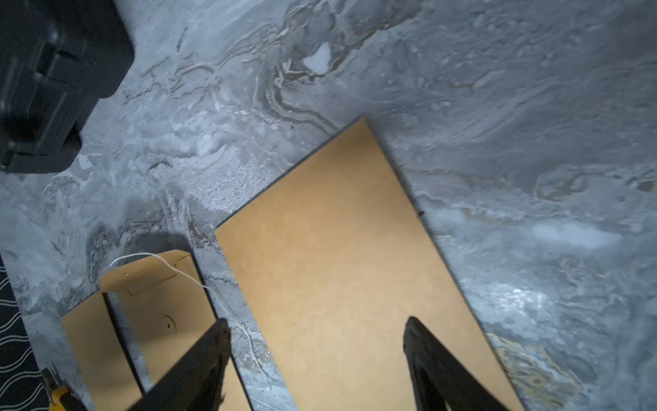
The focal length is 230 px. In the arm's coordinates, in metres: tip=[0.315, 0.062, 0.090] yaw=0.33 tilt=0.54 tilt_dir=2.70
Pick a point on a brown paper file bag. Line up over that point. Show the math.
Brown paper file bag: at (336, 263)
Going straight down, the gripper lands at: (363, 263)
Offset right in the picture ≈ -0.021 m
Offset up in the picture ≈ -0.002 m
Picture right, in the arm's axes = (cos(yaw), sin(yaw)) = (cos(0.33), sin(0.33)) = (0.946, 0.324)
Picture up, in the arm's axes = (-sin(yaw), cos(yaw)) = (-0.324, 0.946)
Move = offset right * picture right + offset up * picture up = -0.021 * (0.946, 0.324) + (-0.002) * (-0.324, 0.946) = (-0.019, -0.009) m
Goal = tip + move = (0.315, 0.062) + (-0.019, -0.009) = (0.296, 0.053) m
Length of the move = sqrt((-0.019)^2 + (-0.009)^2) = 0.021 m
Lined up to begin with (within 0.02 m)? 0.021 >= 0.02, so no
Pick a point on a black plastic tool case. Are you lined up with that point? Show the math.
Black plastic tool case: at (67, 54)
Going straight down, the gripper lands at: (363, 263)
Offset right in the picture ≈ -0.267 m
Offset up in the picture ≈ 0.162 m
Picture right, in the arm's axes = (cos(yaw), sin(yaw)) = (cos(0.33), sin(0.33)) = (0.946, 0.324)
Picture up, in the arm's axes = (-sin(yaw), cos(yaw)) = (-0.324, 0.946)
Move = offset right * picture right + offset up * picture up = -0.267 * (0.946, 0.324) + 0.162 * (-0.324, 0.946) = (-0.305, 0.067) m
Goal = tip + move = (0.315, 0.062) + (-0.305, 0.067) = (0.010, 0.129) m
Length of the move = sqrt((-0.305)^2 + 0.067^2) = 0.312 m
Lined up (within 0.02 m)? 0.312 >= 0.02, so no
